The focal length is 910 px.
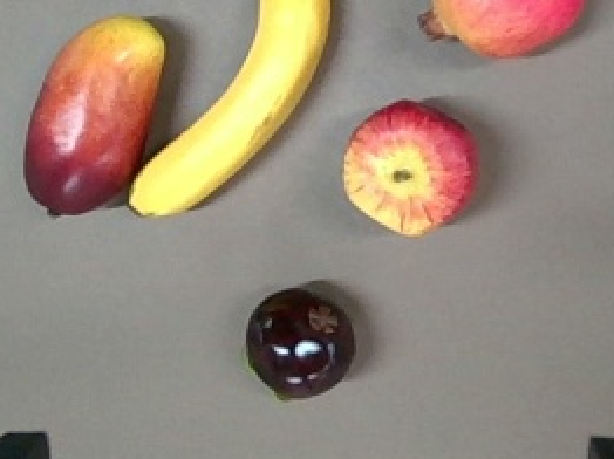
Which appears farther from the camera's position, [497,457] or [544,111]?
[497,457]

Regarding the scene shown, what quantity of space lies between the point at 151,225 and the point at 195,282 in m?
0.044

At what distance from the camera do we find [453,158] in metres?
0.446

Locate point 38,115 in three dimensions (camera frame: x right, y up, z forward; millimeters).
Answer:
(-149, 64, 516)

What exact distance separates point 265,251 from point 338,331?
75mm

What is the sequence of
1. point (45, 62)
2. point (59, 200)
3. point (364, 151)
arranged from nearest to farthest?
1. point (364, 151)
2. point (59, 200)
3. point (45, 62)

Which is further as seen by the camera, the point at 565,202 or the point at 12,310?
the point at 12,310

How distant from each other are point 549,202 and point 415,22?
12.6 centimetres

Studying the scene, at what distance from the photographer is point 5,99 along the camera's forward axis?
0.575m

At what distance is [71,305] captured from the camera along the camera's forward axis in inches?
23.11

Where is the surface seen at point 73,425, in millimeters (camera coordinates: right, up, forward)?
(-146, -122, 601)

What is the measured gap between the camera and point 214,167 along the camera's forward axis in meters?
0.508

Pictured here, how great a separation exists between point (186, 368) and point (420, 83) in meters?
0.226

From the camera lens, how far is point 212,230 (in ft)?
1.818

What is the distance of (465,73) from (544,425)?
0.674 ft

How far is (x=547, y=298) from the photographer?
1.671 feet

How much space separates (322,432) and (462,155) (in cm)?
20.4

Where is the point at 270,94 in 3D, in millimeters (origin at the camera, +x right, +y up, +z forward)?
(-19, 73, 490)

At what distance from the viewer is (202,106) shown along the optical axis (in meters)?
0.543

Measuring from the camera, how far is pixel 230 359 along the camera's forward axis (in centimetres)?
56.5

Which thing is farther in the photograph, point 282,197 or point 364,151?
point 282,197

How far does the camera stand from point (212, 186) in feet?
1.705

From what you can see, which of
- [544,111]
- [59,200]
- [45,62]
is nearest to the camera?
[544,111]
